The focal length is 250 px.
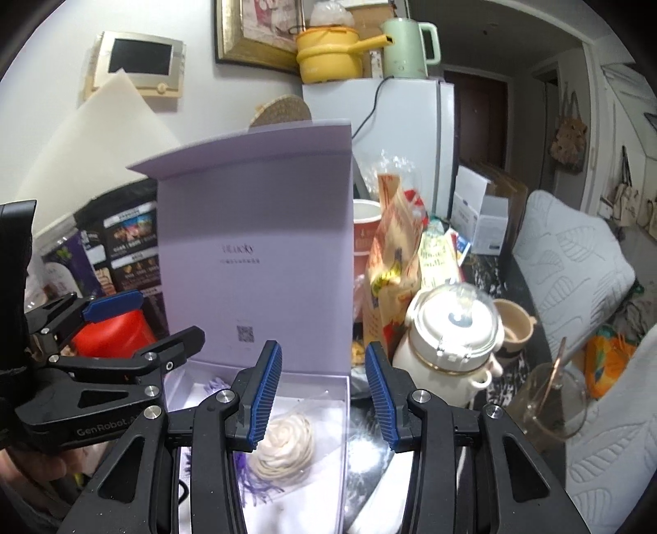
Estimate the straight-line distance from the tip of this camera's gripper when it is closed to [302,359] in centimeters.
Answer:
13.6

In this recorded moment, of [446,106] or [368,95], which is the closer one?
[446,106]

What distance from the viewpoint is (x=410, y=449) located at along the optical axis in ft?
0.212

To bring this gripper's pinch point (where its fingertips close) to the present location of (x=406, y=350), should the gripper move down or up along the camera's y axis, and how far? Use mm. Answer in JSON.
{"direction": "down", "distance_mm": 26}

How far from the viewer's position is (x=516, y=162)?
2279 millimetres

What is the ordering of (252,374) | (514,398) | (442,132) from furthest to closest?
1. (442,132)
2. (514,398)
3. (252,374)

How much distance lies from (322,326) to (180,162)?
22.0 centimetres

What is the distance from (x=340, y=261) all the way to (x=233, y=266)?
0.107 meters

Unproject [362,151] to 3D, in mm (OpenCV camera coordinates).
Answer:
(131, -429, 758)

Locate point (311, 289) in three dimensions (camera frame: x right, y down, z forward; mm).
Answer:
(-11, 8, 238)

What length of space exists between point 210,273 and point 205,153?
0.403 feet

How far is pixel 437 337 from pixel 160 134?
0.559 m

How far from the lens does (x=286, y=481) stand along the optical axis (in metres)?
0.201

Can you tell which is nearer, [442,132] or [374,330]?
[374,330]

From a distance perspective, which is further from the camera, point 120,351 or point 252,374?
point 120,351

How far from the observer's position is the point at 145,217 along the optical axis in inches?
9.56

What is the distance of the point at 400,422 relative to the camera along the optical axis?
0.069 meters

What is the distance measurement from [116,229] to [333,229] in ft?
0.876

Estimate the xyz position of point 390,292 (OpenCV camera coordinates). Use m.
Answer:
(0.059, 0.011, 0.217)

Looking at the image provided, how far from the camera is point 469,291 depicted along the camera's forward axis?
19.2 centimetres

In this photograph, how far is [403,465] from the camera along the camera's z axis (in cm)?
19.4

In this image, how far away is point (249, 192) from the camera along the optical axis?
0.227 meters

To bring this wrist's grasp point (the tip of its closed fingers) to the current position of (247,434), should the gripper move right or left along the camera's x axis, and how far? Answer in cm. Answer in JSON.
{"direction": "left", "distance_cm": 2.4}

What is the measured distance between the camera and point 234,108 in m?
0.556

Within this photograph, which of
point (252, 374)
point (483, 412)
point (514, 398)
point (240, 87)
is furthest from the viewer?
point (240, 87)

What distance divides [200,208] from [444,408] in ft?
0.868

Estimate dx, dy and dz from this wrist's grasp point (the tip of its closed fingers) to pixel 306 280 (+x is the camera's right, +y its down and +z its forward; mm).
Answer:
(-17, -36, 108)
